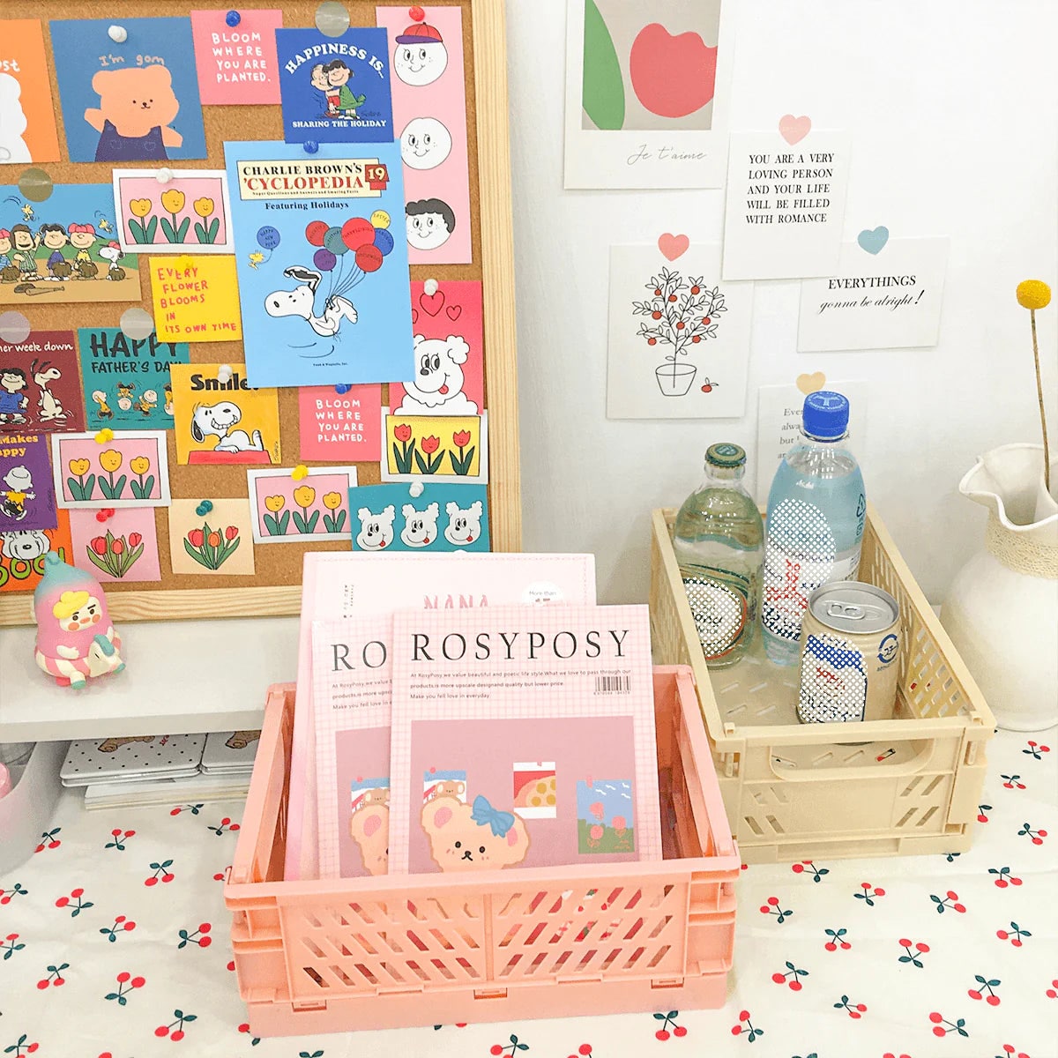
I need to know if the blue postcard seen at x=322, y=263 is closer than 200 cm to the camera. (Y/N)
Y

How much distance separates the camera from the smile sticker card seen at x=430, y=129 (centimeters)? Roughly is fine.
~106 cm

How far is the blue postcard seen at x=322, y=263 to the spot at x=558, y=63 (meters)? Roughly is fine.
~0.19 m

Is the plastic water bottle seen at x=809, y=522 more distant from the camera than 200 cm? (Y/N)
N

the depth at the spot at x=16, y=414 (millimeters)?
~1112 mm

